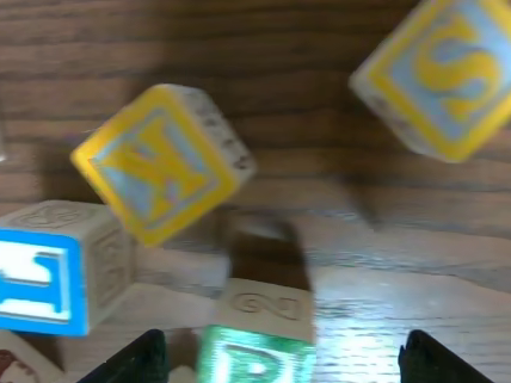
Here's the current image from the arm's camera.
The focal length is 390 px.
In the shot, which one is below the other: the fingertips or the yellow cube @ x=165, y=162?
the fingertips
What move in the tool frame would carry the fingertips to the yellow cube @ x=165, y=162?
left by 2.6 centimetres, up by 4.3 centimetres, forward by 1.6 centimetres
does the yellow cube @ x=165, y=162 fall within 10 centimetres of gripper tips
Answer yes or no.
yes
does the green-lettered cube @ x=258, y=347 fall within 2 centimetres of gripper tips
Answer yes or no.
yes
